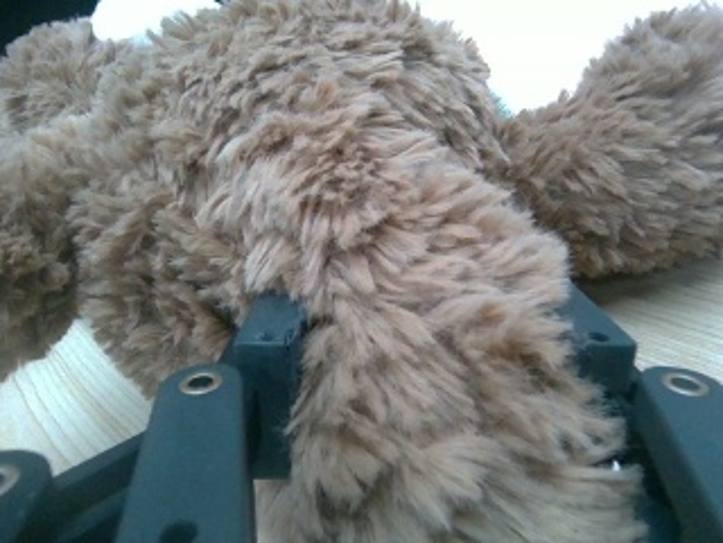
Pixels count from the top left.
Locate a bear with one point.
Answer: column 434, row 451
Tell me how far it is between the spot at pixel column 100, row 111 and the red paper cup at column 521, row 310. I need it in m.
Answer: I can't tell, because I don't see any red paper cup.
Find the depth of the spot at pixel column 593, row 247. I need it in m.
Answer: ~0.138 meters
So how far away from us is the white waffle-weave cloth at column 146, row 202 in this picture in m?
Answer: I don't see a white waffle-weave cloth.
